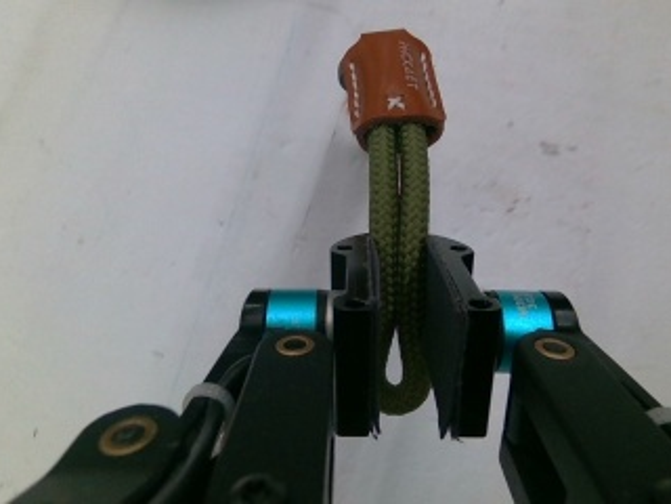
Of pixel (x=613, y=173) and the orange-brown leather sleeve located at (x=393, y=85), the shallower in depth is the orange-brown leather sleeve located at (x=393, y=85).
Of pixel (x=361, y=133) and pixel (x=200, y=276), the shallower in depth is pixel (x=361, y=133).
Of pixel (x=495, y=444) and pixel (x=145, y=72), the shallower in depth is pixel (x=495, y=444).
Of pixel (x=66, y=118) and pixel (x=386, y=282), the shallower in depth is pixel (x=386, y=282).
In the real scene, pixel (x=495, y=444) and the orange-brown leather sleeve located at (x=393, y=85) are separated by 14.4 cm, point to point.
